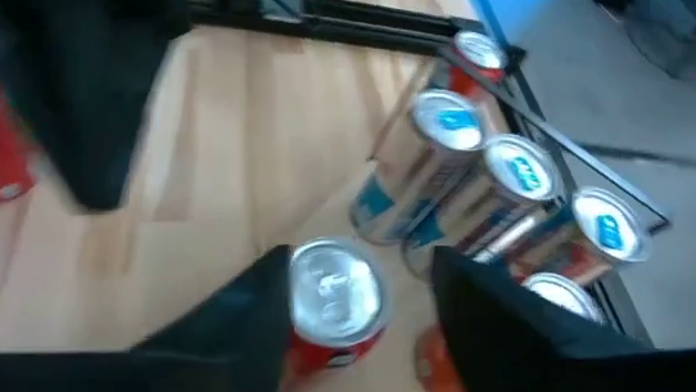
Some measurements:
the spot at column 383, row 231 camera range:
34.5cm
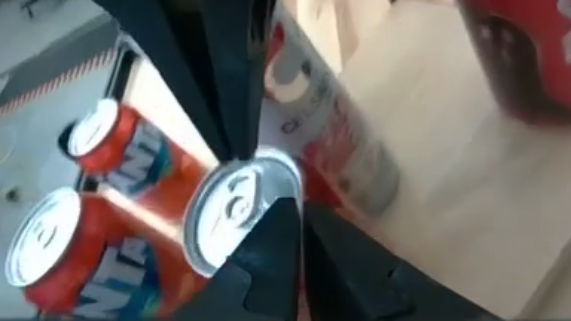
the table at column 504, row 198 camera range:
26.0cm
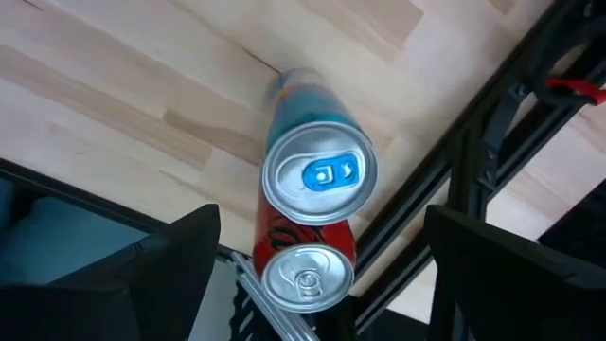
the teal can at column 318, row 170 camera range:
13.6cm
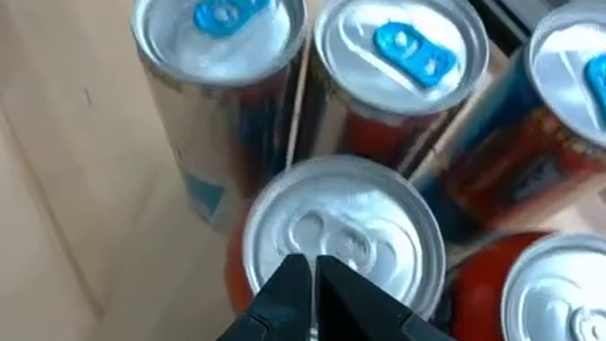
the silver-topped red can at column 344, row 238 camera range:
12.1cm
